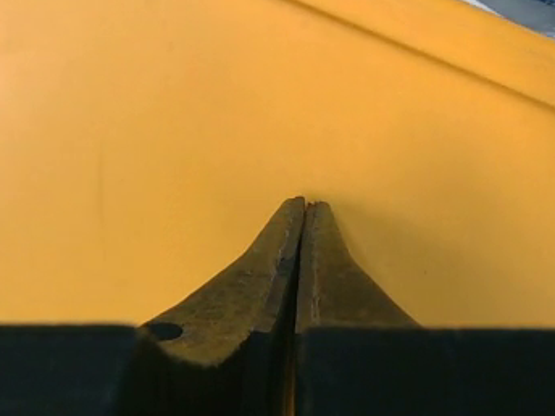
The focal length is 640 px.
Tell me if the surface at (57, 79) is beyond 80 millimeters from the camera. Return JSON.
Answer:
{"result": true}
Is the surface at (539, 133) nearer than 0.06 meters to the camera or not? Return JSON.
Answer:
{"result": false}
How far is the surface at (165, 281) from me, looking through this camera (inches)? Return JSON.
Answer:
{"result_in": 6.1}
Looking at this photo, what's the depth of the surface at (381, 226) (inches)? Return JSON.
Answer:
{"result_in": 5.9}
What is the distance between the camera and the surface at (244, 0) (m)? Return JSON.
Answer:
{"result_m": 0.140}
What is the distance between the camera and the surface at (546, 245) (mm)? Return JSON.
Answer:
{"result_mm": 148}
